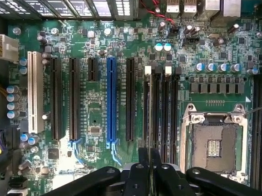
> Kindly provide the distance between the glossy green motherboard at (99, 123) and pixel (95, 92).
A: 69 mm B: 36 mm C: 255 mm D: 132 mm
B
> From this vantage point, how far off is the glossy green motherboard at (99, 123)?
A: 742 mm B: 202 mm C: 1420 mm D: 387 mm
B
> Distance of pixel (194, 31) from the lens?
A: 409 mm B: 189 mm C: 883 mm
B
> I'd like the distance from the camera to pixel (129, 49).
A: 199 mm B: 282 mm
A
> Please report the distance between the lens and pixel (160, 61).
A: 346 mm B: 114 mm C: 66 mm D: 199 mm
D
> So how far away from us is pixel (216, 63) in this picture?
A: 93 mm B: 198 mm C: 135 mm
B
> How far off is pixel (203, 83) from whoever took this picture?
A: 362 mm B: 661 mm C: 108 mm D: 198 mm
D
